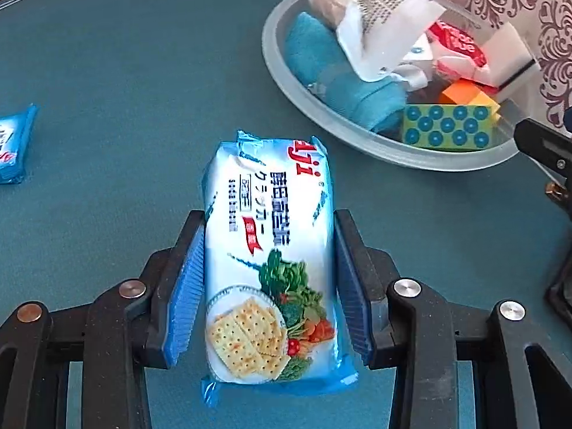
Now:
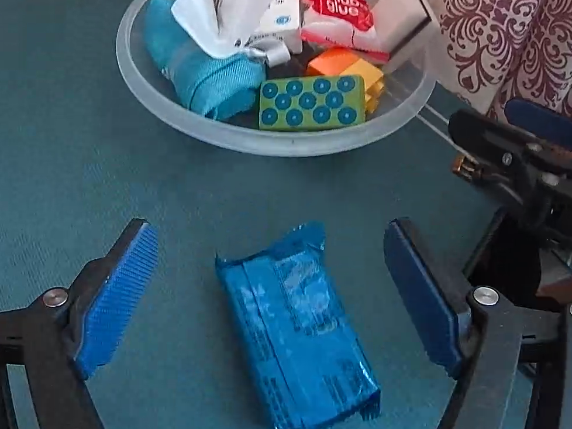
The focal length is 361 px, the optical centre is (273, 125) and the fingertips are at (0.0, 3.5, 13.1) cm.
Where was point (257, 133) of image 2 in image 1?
[411, 149]
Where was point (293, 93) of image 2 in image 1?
[434, 117]
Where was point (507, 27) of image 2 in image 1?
out of view
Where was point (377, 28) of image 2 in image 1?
[490, 65]
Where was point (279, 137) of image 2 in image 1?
[428, 154]
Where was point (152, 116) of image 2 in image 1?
[308, 126]
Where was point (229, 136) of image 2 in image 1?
[388, 150]
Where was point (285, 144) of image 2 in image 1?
[430, 160]
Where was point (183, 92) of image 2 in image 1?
[342, 107]
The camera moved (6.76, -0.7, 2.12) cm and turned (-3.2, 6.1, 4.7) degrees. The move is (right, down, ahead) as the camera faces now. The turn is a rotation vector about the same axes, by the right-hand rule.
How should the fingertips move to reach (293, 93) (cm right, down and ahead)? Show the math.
Match in image 1: (434, 117)
Lens distortion: too large to triangulate
Estimated depth ≈ 20.2 cm
Right of the camera = (x - centre x) × depth / focal length = (293 - 273) × 20.2 / 361 = 1.1 cm
Down from the camera = (y - centre y) × depth / focal length = (93 - 125) × 20.2 / 361 = -1.8 cm
Offset = (right, down, depth) - fingertips = (1.1, -1.8, 20.2) - (0.0, 3.5, 13.1) = (1.1, -5.3, 7.1) cm
Between the fingers? no
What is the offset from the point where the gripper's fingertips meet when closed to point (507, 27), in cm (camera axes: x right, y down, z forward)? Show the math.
Match in image 1: out of view, so can't triangulate
Estimated depth ≈ 19.8 cm
Right of the camera ≈ 15.7 cm
Down from the camera ≈ -6.6 cm
Offset = (right, down, depth) - fingertips = (15.7, -6.6, 19.8) - (0.0, 3.5, 13.1) = (15.7, -10.1, 6.7) cm
Between the fingers? no
